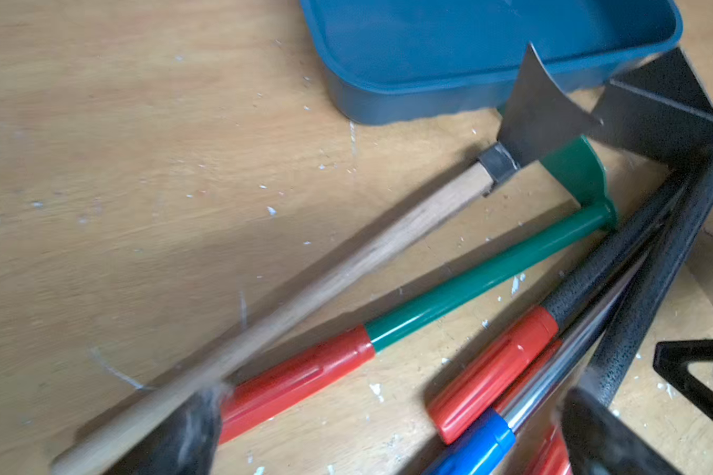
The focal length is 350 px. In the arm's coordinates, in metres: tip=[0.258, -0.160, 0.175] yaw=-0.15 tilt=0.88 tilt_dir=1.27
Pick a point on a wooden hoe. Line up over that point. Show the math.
Wooden hoe: at (302, 301)
Spot straight below the gripper: (337, 380)
Offset right in the picture: about -0.027 m
Offset up in the picture: about 0.047 m
Picture right, in the arm's axes = (cos(yaw), sin(yaw)) = (cos(-0.15), sin(-0.15)) = (0.989, -0.149)
Picture up, in the arm's axes = (-sin(yaw), cos(yaw)) = (0.149, 0.989)
Move = offset right * picture right + offset up * picture up = -0.027 * (0.989, -0.149) + 0.047 * (0.149, 0.989) = (-0.020, 0.051) m
New position = tip + move = (0.258, -0.160) + (-0.020, 0.051) = (0.238, -0.109) m
Length of the move = sqrt((-0.020)^2 + 0.051^2) = 0.055 m
Already lined up (within 0.02 m)? 0.055 >= 0.02, so no
